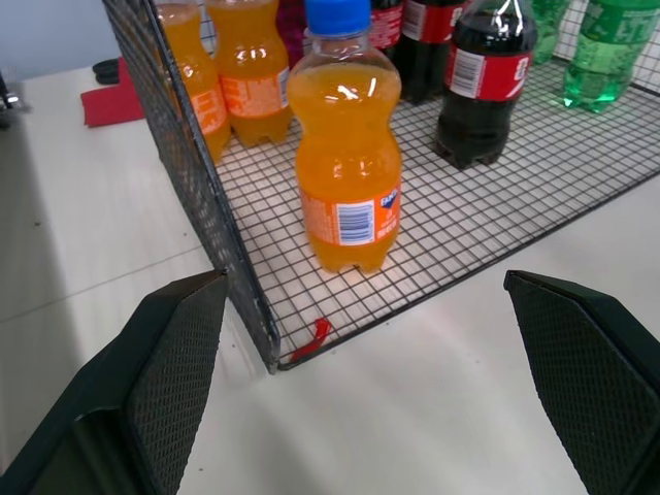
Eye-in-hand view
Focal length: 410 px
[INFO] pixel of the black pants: Not in frame.
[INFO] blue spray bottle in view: No.
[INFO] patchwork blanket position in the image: Can't see any patchwork blanket.
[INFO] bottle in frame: Yes.
